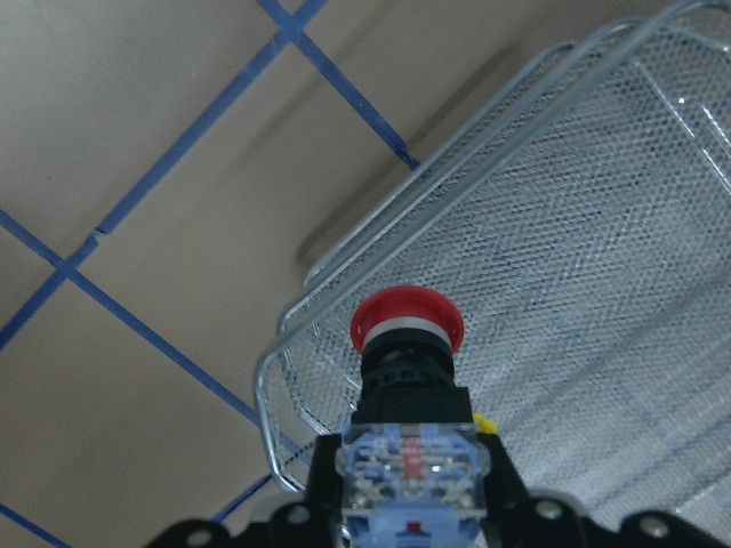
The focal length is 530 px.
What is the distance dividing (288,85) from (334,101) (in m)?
0.031

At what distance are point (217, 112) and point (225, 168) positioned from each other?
0.037 meters

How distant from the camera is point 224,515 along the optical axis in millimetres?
482

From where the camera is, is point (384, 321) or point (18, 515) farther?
point (18, 515)

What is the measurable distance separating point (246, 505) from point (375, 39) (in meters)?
0.401

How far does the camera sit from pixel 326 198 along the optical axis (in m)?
0.377

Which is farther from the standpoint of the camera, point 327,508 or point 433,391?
point 433,391

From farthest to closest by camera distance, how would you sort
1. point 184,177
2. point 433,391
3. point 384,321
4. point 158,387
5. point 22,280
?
point 158,387, point 22,280, point 184,177, point 384,321, point 433,391

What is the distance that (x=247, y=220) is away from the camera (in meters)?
0.382

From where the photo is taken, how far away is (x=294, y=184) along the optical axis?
1.222ft

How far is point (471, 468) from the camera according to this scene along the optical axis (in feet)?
0.423

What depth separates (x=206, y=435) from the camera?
0.450 m

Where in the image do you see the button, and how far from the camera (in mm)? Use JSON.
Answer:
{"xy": [406, 343], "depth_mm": 177}

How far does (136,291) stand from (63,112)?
13.3cm

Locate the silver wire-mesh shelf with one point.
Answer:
(570,227)

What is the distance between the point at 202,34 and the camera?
337 mm

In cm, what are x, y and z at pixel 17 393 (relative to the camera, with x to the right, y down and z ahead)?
(-28.6, 9.7, 43.2)

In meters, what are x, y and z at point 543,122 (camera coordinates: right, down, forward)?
(0.070, -0.061, 0.212)

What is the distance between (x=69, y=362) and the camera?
1.385ft
